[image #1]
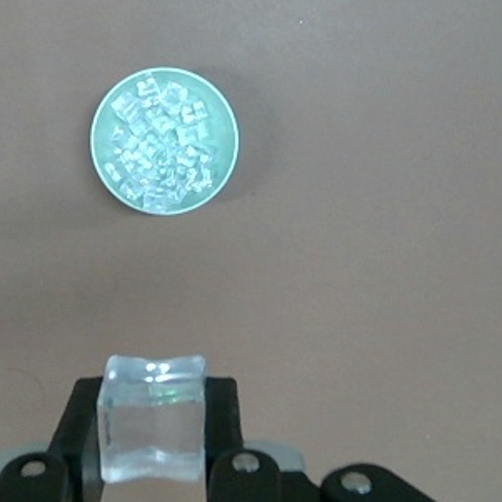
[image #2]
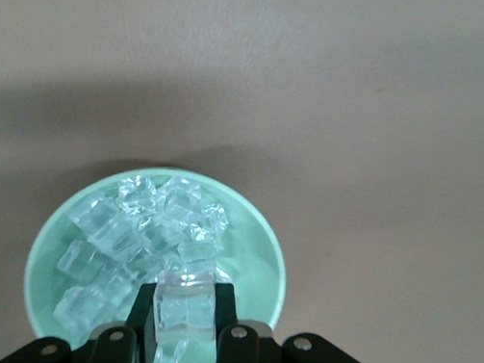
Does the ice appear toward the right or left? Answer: Left.
